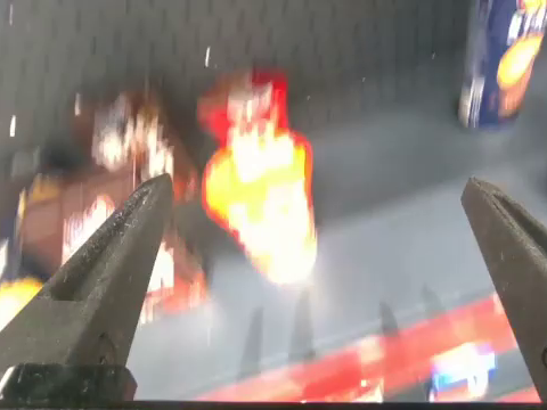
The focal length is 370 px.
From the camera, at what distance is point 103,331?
8.0cm

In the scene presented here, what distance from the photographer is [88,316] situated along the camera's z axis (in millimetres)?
75

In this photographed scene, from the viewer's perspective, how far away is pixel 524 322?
8.9 cm

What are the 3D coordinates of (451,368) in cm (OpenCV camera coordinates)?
(14.1, 12.9, 29.1)

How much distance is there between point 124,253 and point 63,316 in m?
0.02

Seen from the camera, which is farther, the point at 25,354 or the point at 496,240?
the point at 496,240

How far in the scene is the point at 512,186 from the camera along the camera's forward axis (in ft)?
1.19

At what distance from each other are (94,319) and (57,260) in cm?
23.7

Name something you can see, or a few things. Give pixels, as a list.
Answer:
- blurred red noodle cup (260, 195)
- chip cans (505, 57)

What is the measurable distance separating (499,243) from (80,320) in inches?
4.03

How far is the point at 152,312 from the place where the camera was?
0.35 meters

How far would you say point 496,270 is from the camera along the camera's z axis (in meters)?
0.10

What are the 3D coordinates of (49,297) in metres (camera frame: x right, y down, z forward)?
(-0.046, 0.019, 0.079)

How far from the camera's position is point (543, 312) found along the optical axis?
0.08 metres

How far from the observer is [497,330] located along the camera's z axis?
28.7 centimetres
